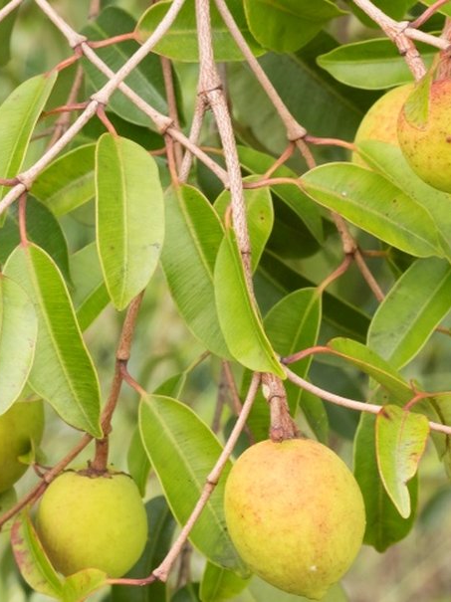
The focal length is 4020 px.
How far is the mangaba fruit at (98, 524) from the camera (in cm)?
109.5
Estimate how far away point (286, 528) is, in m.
0.997
